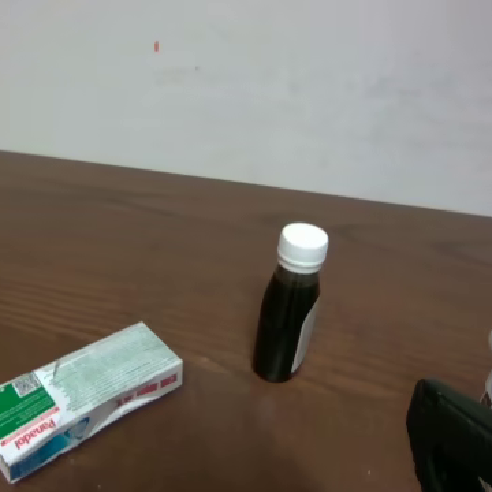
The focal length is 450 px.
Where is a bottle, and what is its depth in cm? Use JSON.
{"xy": [289, 306], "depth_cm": 28.7}
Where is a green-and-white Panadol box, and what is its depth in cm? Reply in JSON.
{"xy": [55, 405], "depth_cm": 25.5}
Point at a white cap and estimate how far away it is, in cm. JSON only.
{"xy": [304, 238], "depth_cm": 27.1}
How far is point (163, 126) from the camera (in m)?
0.60
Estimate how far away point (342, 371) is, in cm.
33.2
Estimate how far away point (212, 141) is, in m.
0.60
